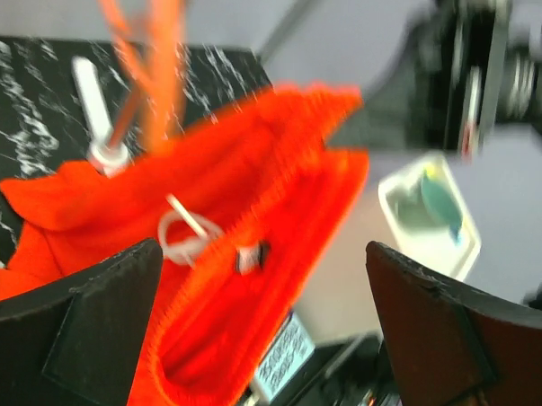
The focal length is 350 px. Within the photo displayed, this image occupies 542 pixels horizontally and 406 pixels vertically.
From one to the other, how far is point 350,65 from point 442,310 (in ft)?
2.786

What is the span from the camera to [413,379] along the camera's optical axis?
106mm

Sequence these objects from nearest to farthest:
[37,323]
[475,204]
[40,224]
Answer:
[37,323] → [40,224] → [475,204]

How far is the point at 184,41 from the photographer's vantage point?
2.611 feet

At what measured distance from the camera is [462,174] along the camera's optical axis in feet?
2.435

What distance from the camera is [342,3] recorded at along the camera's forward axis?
0.810 m

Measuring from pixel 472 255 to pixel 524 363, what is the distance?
59.9cm

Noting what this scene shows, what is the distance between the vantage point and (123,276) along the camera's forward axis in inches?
4.41

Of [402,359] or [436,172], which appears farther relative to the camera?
[436,172]

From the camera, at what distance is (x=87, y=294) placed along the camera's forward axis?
0.089 metres

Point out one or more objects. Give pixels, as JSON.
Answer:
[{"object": "white drawstring", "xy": [183, 231]}, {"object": "shorts", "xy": [251, 208]}, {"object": "hanger", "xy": [152, 65]}]

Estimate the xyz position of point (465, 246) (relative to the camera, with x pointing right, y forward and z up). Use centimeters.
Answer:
(33.5, 60.1, -7.5)

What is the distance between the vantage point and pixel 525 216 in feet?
2.266

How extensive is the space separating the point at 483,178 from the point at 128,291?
30.67 inches

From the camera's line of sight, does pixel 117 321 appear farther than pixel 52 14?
No

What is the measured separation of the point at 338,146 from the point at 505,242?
2.241 feet

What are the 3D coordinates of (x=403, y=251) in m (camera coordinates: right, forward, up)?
(0.175, 0.463, -0.064)

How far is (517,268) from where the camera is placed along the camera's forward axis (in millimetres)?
728
